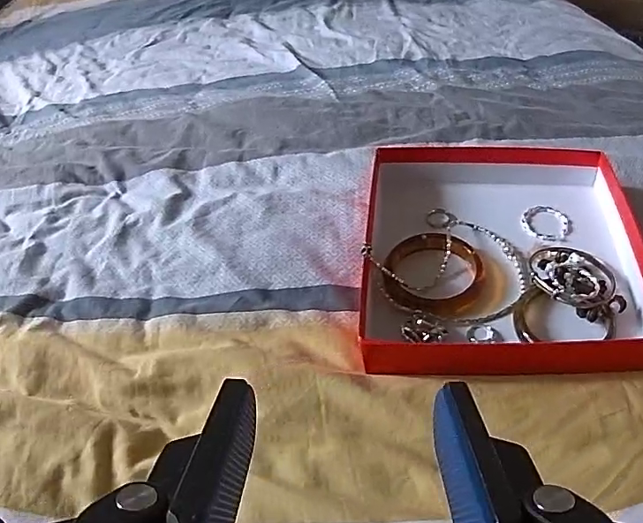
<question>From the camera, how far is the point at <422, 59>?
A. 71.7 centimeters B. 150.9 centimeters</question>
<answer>A.</answer>
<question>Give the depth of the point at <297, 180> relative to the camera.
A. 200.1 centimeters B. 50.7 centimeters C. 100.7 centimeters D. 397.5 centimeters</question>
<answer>B.</answer>
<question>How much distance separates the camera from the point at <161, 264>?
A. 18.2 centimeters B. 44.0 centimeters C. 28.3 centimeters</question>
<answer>B.</answer>
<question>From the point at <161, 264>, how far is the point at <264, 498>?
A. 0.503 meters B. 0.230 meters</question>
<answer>B.</answer>
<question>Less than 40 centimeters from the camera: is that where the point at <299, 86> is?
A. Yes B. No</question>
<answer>B.</answer>
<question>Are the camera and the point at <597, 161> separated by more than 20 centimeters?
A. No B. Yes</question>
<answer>B.</answer>
